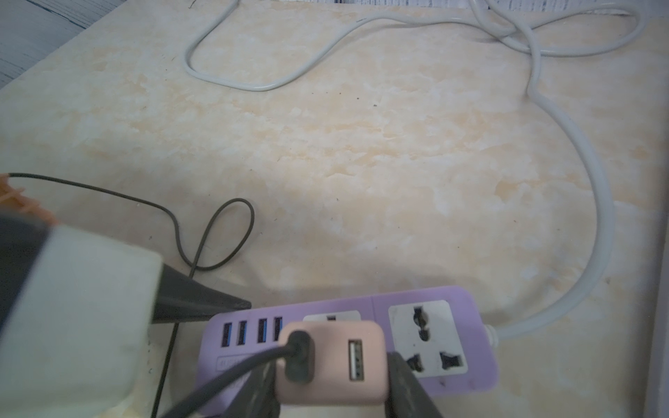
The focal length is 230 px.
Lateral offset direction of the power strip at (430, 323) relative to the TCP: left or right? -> right
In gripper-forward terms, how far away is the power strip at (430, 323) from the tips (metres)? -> about 0.022 metres
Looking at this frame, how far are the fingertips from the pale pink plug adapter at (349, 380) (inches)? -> about 0.9 inches
